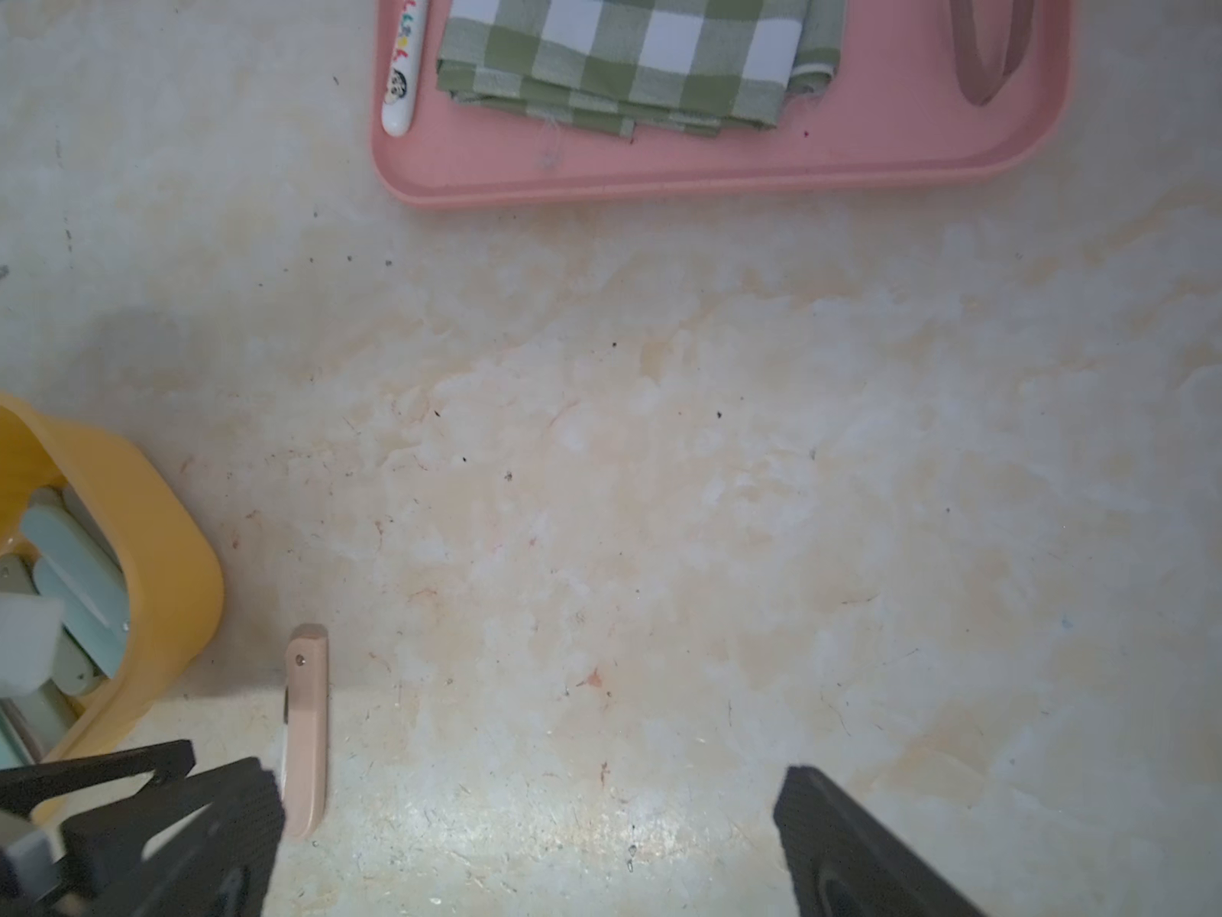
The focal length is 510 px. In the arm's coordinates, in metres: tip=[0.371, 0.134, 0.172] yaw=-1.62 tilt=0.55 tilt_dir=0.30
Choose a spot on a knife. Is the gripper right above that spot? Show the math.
Knife: at (307, 730)
Where the gripper would land: (604, 613)
Error right in the picture ≈ -0.155 m
Error up in the picture ≈ -0.062 m
Picture right, in the arm's axes = (cos(yaw), sin(yaw)) = (cos(-1.62), sin(-1.62)) = (-0.049, -0.999)
Picture up, in the arm's axes = (-sin(yaw), cos(yaw)) = (0.999, -0.049)
Move = error right × picture right + error up × picture up = -0.155 × (-0.049, -0.999) + (-0.062) × (0.999, -0.049) = (-0.054, 0.158) m
Target = tip + move = (0.371, 0.134) + (-0.054, 0.158) = (0.317, 0.292) m
Distance to move = √((-0.054)² + 0.158²) = 0.167 m
Lined up (within 0.02 m)? 0.167 ≥ 0.02, so no
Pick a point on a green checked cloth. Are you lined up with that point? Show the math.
Green checked cloth: at (621, 54)
Where the gripper would land: (604, 613)
Error right in the picture ≈ 0.009 m
Error up in the picture ≈ 0.246 m
Picture right, in the arm's axes = (cos(yaw), sin(yaw)) = (cos(-1.62), sin(-1.62)) = (-0.049, -0.999)
Picture up, in the arm's axes = (-sin(yaw), cos(yaw)) = (0.999, -0.049)
Move = error right × picture right + error up × picture up = 0.009 × (-0.049, -0.999) + 0.246 × (0.999, -0.049) = (0.245, -0.021) m
Target = tip + move = (0.371, 0.134) + (0.245, -0.021) = (0.616, 0.113) m
Distance to move = √(0.245² + (-0.021)²) = 0.246 m
Lined up (within 0.02 m)? 0.246 ≥ 0.02, so no
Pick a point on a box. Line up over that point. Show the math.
Box: at (159, 508)
Where the gripper would land: (604, 613)
Error right in the picture ≈ -0.229 m
Error up in the picture ≈ 0.046 m
Picture right, in the arm's axes = (cos(yaw), sin(yaw)) = (cos(-1.62), sin(-1.62)) = (-0.049, -0.999)
Picture up, in the arm's axes = (-sin(yaw), cos(yaw)) = (0.999, -0.049)
Move = error right × picture right + error up × picture up = -0.229 × (-0.049, -0.999) + 0.046 × (0.999, -0.049) = (0.057, 0.227) m
Target = tip + move = (0.371, 0.134) + (0.057, 0.227) = (0.428, 0.361) m
Distance to move = √(0.057² + 0.227²) = 0.234 m
Lined up to begin with (within 0.02 m)? 0.234 ≥ 0.02, so no
